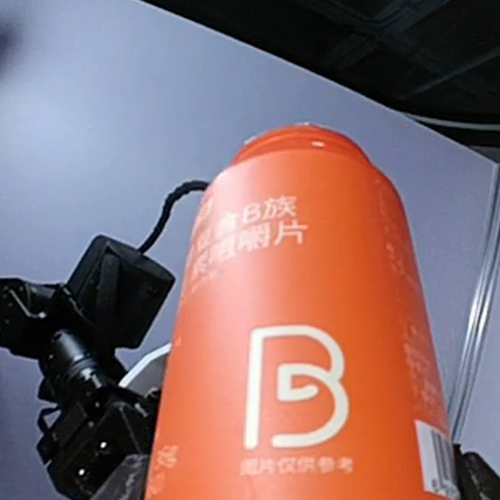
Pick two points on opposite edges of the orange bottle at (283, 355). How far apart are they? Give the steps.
True size ~ 4.5 cm
Edges: (170, 355), (433, 355)
Size in the image = 433 - 170 = 263 px
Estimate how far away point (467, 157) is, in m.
1.038
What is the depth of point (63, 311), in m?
0.384
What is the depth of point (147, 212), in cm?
78.4
